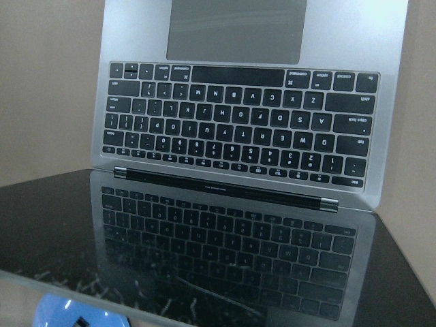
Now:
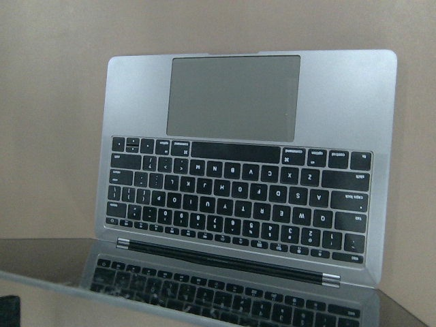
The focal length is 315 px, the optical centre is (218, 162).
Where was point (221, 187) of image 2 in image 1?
[222, 113]
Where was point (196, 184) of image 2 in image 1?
[196, 110]
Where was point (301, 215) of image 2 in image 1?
[302, 140]
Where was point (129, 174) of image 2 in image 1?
[126, 101]
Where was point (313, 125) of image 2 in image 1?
[320, 46]
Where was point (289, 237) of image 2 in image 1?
[289, 162]
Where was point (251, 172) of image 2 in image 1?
[252, 96]
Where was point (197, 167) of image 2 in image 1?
[198, 92]
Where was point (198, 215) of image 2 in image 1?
[197, 142]
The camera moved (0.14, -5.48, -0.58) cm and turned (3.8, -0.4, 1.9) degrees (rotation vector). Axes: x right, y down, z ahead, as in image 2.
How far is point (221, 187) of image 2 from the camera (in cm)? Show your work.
In image 1: (222, 113)
Lens distortion: small
With the camera's turn undone = (222, 113) rotated by (-3.8, 0.4, -1.9) degrees = (223, 134)
Disparity in y = 134 − 187 = -53 px
Pixels from centre = 134 − 162 = -28 px
Depth = (focal length × move down − pixels from centre × move ahead) ÷ disparity = (315 × (-5.48) − (-28) × (-0.58)) ÷ (-53) = (-1726.2 − 16.24) ÷ (-53) = -1742.44 ÷ (-53) = 32.9 cm
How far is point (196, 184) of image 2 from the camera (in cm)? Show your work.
In image 1: (196, 110)
Lens distortion: small
With the camera's turn undone = (196, 110) rotated by (-3.8, 0.4, -1.9) degrees = (197, 132)
Disparity in y = 132 − 184 = -52 px
Pixels from centre = 132 − 162 = -30 px
Depth = (focal length × move down − pixels from centre × move ahead) ÷ disparity = (315 × (-5.48) − (-30) × (-0.58)) ÷ (-52) = (-1726.2 − 17.4) ÷ (-52) = -1743.6 ÷ (-52) = 33.5 cm
